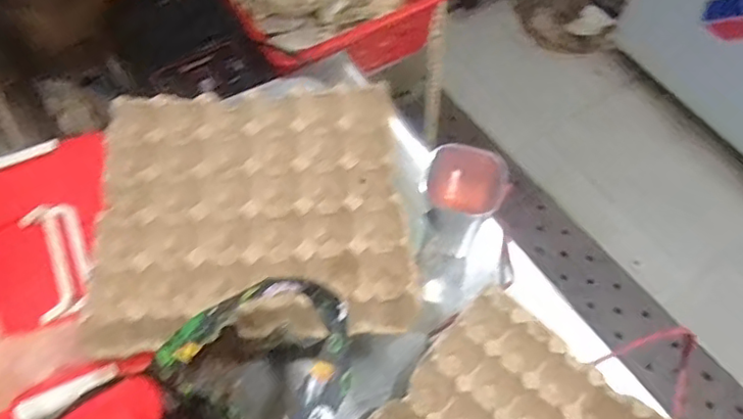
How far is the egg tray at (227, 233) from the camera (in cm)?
61.9
